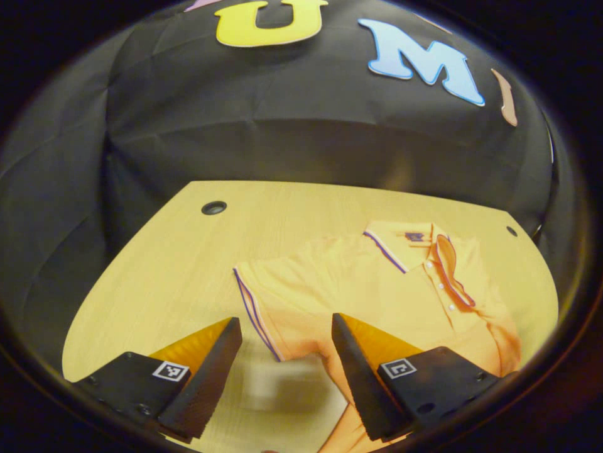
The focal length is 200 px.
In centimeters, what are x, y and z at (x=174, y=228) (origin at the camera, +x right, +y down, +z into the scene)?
(-21.4, 0.3, 29.2)

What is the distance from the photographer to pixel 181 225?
29.9 centimetres

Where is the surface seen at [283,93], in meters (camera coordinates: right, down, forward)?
(-0.027, -0.283, 0.298)

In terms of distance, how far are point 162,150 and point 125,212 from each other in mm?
270

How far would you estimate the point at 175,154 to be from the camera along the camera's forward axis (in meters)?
0.382

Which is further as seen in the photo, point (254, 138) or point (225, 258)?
point (254, 138)

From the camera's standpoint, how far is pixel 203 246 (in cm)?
26.3

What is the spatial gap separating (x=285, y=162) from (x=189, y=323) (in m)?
0.374

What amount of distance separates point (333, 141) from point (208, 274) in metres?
0.348

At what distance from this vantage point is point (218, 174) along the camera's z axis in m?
0.435

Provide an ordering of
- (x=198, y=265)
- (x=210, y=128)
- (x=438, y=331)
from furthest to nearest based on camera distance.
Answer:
(x=210, y=128) > (x=198, y=265) > (x=438, y=331)

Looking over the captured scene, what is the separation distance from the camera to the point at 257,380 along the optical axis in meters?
0.126

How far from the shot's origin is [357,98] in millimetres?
289

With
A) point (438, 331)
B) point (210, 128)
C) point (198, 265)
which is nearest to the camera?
point (438, 331)

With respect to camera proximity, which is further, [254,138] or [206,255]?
[254,138]

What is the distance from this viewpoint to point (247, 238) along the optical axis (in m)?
0.284

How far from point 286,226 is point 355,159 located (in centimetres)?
22.3

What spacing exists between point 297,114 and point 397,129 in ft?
0.659

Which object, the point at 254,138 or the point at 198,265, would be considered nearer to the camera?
the point at 198,265

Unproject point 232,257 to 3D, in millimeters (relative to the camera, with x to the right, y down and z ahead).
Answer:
(-91, 46, 250)

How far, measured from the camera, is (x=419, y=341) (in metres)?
0.153

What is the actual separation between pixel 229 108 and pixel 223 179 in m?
0.195

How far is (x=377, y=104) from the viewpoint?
0.966ft
